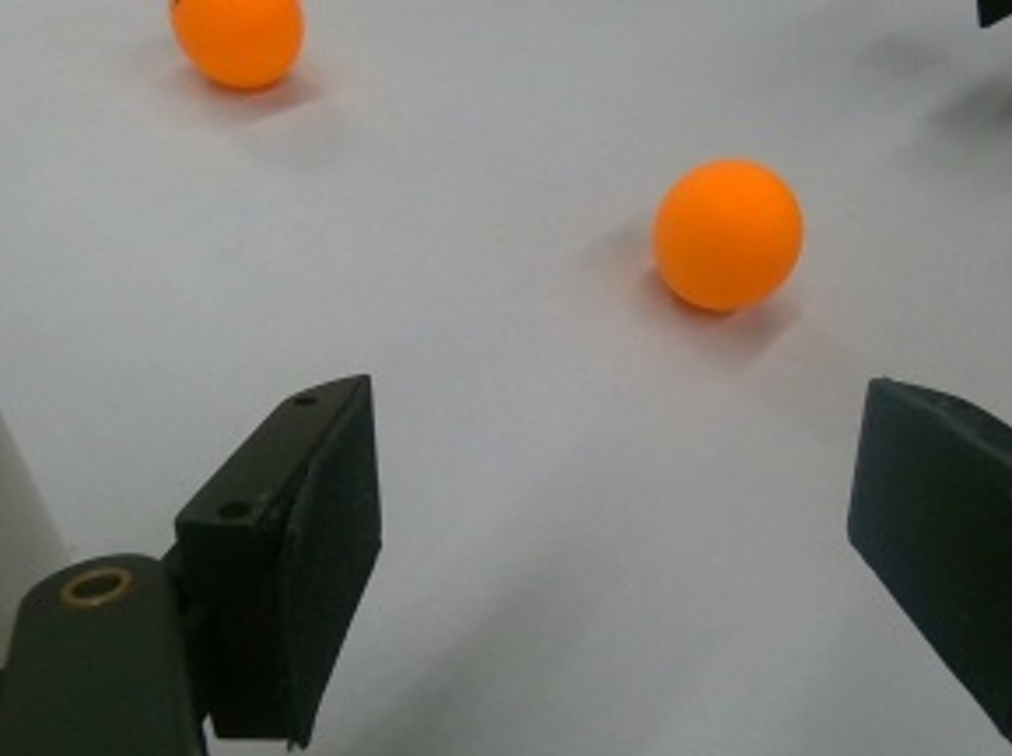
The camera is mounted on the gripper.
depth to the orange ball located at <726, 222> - 8 in
